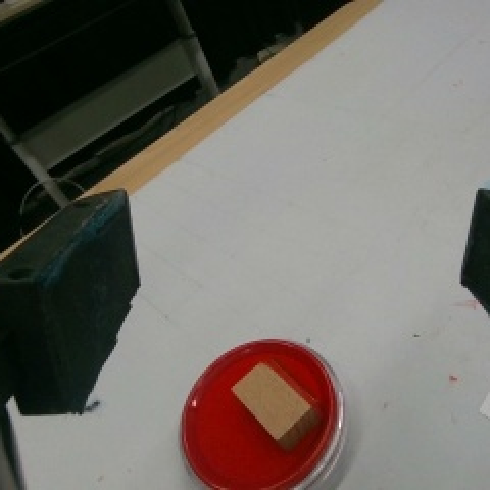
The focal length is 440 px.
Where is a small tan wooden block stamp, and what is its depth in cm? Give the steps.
Pixel: (272, 397)
Edges: (248, 374), (306, 432)
Size in pixels = sqrt((306 - 248)^2 + (432 - 374)^2) = 82 px
Actual size ≈ 3.5 cm
Distance = focal length * actual size / size in pixels = 440 * 3.5 / 82 = 18.8 cm
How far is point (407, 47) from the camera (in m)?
0.445
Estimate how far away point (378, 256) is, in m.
0.266
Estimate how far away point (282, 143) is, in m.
0.386
